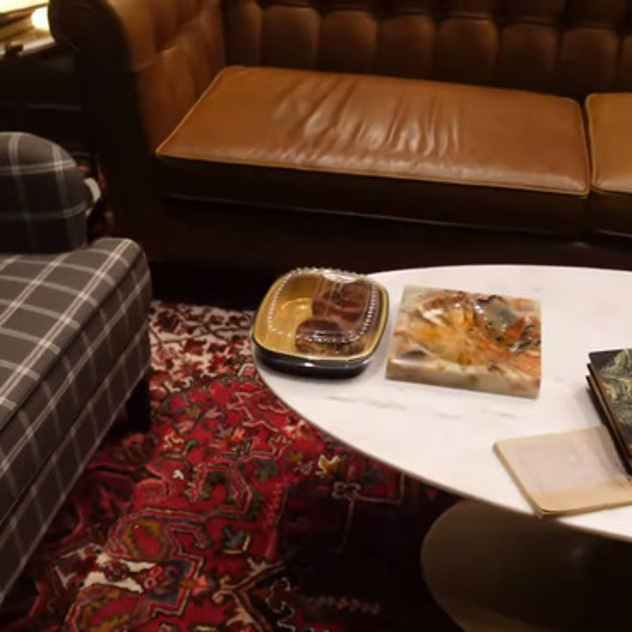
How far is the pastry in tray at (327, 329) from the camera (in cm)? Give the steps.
Opposite edges: (252, 324), (386, 324)
Physical span ≈ 19.5 cm
Apparent span = 386 - 252 = 134 px
Focal length ≈ 930 px
Depth = focal length · physical span / apparent span = 930 · 19.5 / 134 = 135.3 cm
